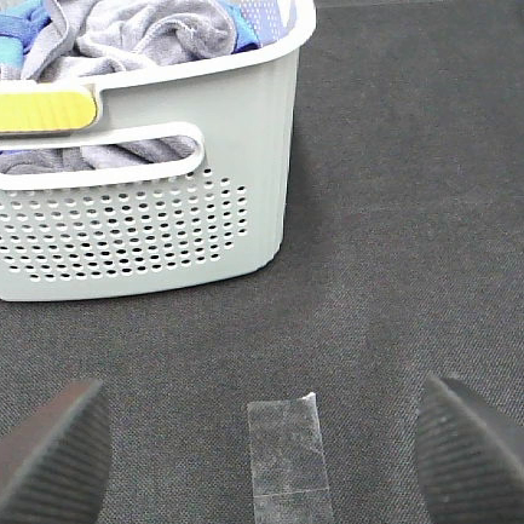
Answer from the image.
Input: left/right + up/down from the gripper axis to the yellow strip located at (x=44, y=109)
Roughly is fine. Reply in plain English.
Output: Approximately 4 in to the left and 2 in up.
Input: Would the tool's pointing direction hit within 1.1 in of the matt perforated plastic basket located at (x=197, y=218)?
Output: No.
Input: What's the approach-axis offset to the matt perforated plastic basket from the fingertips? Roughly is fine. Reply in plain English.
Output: 10 in or so.
